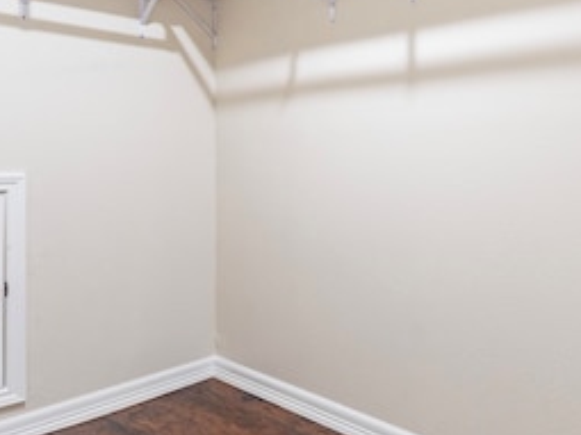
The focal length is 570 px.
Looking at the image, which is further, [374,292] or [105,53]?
[105,53]

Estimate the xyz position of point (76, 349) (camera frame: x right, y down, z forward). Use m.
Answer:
(-0.79, 0.50, 2.59)

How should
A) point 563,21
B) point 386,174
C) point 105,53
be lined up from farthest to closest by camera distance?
point 105,53, point 386,174, point 563,21

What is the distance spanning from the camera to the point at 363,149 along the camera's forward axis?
6.81 ft

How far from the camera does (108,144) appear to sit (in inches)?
101

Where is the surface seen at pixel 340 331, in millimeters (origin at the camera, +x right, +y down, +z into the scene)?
(223, 430, 2255)

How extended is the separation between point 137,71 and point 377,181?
122cm

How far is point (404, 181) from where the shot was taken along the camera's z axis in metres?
1.93

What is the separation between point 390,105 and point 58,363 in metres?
1.65

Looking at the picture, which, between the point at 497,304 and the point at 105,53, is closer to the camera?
the point at 497,304

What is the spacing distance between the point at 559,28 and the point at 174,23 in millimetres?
1812

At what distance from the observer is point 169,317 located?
282cm

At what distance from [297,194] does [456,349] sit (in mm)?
938

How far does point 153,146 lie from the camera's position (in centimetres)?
269

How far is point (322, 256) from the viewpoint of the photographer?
2.31m

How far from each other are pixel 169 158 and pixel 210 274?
0.59 m

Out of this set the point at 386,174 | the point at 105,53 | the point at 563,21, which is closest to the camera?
the point at 563,21

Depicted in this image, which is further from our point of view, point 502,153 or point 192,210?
point 192,210

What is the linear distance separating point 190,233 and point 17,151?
0.78m

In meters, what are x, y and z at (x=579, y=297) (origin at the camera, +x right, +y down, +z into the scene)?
(0.80, 0.22, 1.44)

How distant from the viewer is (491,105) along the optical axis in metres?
1.62

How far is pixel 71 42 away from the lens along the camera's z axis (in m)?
2.46

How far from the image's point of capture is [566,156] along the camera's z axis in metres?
1.43
